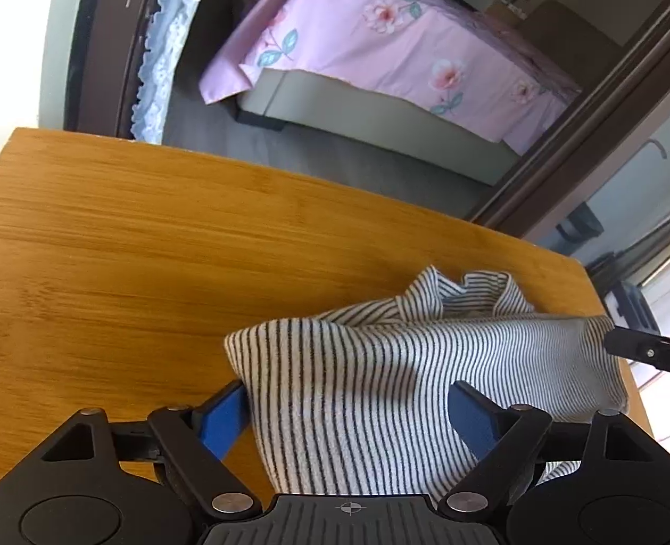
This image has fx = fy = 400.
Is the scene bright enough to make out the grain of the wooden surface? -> Yes, the lighting is bright enough for the wood grain to be seen.
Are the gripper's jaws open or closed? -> The gripper's jaws are open.
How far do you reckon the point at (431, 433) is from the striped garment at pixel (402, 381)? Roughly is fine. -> Estimated: 3cm.
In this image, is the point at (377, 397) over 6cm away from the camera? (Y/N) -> Y
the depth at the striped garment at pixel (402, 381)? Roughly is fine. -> About 16cm.
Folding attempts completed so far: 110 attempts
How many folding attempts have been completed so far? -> So far, 110 attempts have been completed.
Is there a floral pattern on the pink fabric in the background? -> Yes, the pink fabric has flowers on it.
